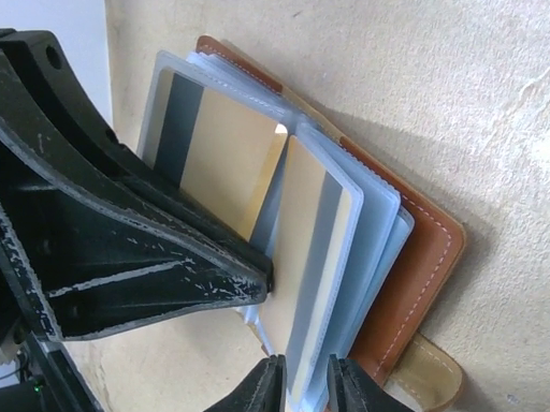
Identify whether the brown card holder at (x=431, y=380) is left or right of the gripper in the image. Answer in JSON.
Answer: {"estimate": "right"}
